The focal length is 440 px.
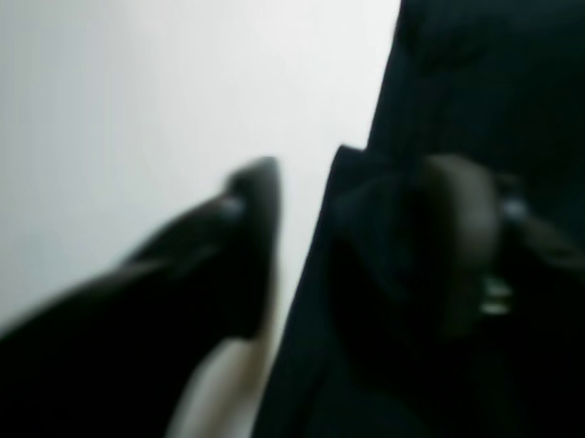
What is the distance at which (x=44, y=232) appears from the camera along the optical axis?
0.645ft

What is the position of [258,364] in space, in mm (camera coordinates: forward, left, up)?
(149, 10, -48)

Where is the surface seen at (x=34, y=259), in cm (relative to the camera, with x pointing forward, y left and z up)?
(19.7, 10.4, -1.6)

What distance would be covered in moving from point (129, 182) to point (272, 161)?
61 mm

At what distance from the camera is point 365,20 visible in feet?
0.55

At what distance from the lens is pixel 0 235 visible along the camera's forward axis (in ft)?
0.67

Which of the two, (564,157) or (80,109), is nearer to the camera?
(564,157)

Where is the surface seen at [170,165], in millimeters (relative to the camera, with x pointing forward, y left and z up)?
(184, 48, 22)

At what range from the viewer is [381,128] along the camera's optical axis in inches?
5.96

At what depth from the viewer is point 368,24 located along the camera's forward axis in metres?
0.17

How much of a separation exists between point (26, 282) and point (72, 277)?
2.2 cm

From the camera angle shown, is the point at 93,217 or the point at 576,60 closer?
the point at 576,60

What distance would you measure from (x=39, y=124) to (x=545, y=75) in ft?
0.67

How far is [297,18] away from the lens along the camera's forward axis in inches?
6.91

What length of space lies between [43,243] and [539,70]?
7.99 inches

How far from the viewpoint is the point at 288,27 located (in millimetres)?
176

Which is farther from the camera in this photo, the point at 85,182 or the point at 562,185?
the point at 85,182

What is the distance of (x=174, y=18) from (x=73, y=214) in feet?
0.30

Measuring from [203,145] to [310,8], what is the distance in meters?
0.07

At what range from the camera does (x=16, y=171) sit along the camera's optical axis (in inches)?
8.04

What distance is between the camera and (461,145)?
141 millimetres
